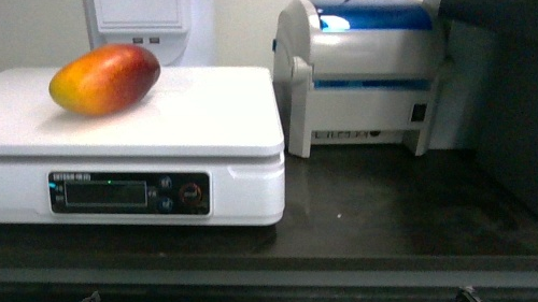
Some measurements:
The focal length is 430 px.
**Question:** would the dark red mango be more than 2 cm across
Reply YES or NO.
**Answer:** YES

**Question:** How much distance lies between the white label printer and the dark red mango, point to point? Use a full sentence.
**Answer:** The segment joining the white label printer and the dark red mango has a length of 28.4 cm.

**Question:** Which lies at a shorter distance from the camera: the white label printer or the dark red mango? Use a full sentence.
**Answer:** Looking at the white label printer and the dark red mango, the camera sits closer to the dark red mango.

